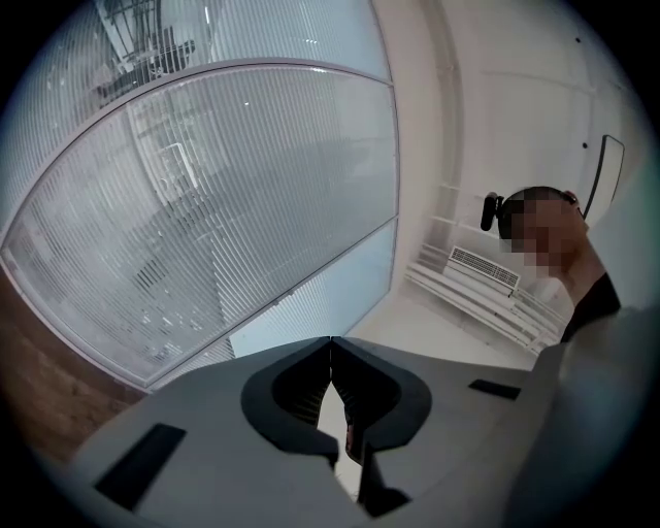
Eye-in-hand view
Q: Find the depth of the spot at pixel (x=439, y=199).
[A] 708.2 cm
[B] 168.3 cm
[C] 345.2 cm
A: B
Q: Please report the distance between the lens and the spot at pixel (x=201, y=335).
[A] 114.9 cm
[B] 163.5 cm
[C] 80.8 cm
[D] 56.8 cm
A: D
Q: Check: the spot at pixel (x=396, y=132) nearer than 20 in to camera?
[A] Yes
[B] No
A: B
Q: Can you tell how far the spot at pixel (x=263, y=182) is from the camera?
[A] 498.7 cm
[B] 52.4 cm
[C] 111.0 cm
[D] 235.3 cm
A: B
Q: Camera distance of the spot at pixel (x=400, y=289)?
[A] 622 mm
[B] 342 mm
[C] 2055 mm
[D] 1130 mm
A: C
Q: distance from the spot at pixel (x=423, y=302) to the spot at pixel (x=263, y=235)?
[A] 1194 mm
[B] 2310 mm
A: B
